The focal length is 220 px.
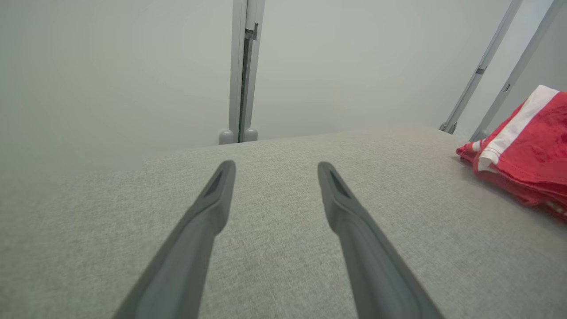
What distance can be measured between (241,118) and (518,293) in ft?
1.939

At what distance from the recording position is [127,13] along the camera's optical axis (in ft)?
1.223

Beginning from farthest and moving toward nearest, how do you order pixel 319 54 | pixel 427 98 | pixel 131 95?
1. pixel 427 98
2. pixel 319 54
3. pixel 131 95

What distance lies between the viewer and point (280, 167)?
10.22 inches

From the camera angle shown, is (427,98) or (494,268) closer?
(494,268)

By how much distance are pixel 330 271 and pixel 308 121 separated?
0.583 m

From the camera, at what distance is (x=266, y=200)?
0.203 metres

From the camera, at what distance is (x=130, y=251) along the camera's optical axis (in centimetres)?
14.3

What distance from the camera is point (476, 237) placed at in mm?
198

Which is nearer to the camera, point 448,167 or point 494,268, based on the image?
point 494,268

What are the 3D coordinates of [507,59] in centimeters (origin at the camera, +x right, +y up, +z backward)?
(99.6, 41.5, -91.0)

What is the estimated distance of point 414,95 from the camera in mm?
875

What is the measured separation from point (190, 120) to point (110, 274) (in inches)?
17.47

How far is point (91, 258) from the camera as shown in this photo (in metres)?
0.135

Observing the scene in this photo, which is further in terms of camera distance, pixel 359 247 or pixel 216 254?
pixel 216 254

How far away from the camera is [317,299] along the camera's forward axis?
0.133m

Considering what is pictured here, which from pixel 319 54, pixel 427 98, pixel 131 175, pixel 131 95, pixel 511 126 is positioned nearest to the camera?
pixel 131 175

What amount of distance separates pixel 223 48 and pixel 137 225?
42.6 centimetres

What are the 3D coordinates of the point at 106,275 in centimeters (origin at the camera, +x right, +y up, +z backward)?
(-10.9, -7.6, -12.8)

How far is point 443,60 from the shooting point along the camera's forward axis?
837 millimetres

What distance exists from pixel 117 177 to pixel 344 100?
2.171 feet

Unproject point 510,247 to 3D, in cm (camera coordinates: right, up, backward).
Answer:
(21.5, -9.0, -19.4)

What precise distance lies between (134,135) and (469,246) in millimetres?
600
